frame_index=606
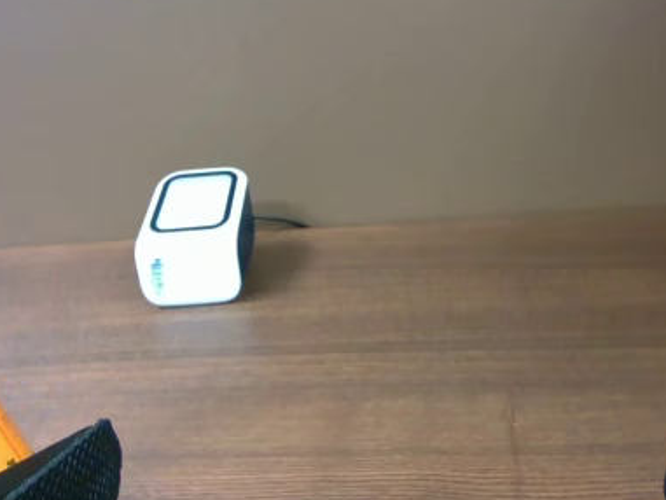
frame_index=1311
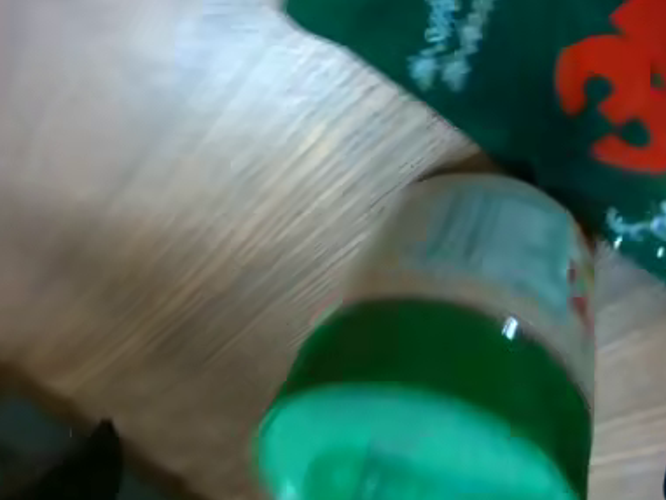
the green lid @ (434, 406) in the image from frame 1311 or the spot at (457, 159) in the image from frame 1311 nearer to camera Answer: the green lid @ (434, 406) in the image from frame 1311
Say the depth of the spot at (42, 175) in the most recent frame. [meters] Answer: 0.241 m
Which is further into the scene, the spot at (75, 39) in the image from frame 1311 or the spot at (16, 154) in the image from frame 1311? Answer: the spot at (16, 154) in the image from frame 1311
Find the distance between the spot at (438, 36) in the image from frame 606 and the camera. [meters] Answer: 0.547 m
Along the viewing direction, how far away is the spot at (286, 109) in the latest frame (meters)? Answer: 0.178 m
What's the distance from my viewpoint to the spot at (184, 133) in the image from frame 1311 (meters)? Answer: 0.200 m
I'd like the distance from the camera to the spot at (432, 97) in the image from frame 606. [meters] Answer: 0.574 m
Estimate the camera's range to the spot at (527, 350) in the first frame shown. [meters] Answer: 0.405 m
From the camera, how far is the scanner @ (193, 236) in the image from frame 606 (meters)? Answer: 0.507 m
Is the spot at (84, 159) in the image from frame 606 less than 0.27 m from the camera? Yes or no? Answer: no
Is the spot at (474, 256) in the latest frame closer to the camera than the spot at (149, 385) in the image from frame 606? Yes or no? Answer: yes
